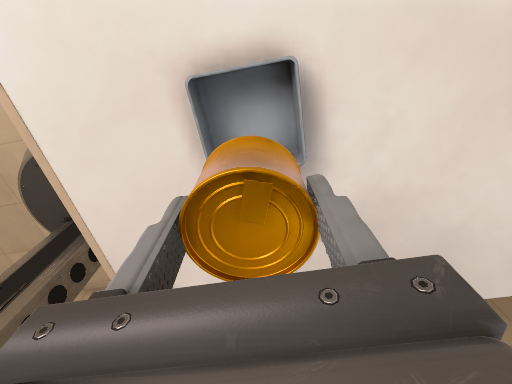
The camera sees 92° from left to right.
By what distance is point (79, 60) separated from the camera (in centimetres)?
30.9

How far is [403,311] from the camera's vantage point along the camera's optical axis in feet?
0.164

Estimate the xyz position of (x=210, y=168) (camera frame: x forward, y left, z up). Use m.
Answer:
(0.131, 0.024, 0.013)

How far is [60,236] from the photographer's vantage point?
35.27 inches

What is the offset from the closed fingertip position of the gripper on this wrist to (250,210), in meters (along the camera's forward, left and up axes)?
(-0.029, -0.001, -0.005)

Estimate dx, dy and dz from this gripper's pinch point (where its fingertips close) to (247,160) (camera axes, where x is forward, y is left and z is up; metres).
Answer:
(-0.029, 0.000, 0.021)

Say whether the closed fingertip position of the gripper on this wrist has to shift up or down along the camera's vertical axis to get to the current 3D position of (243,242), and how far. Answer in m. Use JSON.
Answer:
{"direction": "down", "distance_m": 0.023}

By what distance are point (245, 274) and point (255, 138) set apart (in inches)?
3.37

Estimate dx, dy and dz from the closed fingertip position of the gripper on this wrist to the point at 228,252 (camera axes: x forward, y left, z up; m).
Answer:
(-0.014, 0.011, -0.029)

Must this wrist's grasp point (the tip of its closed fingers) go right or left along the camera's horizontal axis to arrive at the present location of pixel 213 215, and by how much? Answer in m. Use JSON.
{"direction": "left", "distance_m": 0.018}

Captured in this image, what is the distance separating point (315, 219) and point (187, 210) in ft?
0.215

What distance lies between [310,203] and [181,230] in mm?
67

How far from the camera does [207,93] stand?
1.057 ft

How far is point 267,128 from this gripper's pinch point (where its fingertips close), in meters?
0.213

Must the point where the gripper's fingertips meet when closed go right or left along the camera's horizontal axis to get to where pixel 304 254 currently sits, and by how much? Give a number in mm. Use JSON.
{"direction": "right", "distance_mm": 31}

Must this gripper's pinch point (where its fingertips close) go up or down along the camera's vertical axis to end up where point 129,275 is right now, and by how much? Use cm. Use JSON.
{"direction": "down", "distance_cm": 2.7}

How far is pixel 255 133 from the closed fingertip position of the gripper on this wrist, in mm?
212

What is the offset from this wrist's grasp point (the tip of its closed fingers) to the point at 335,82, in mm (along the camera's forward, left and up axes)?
(166, -108, 147)

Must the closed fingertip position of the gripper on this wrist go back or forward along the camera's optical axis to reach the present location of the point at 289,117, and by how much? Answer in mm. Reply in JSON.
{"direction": "forward", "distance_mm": 183}

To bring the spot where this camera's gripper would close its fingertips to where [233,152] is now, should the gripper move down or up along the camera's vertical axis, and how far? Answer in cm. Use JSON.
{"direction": "up", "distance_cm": 2.7}
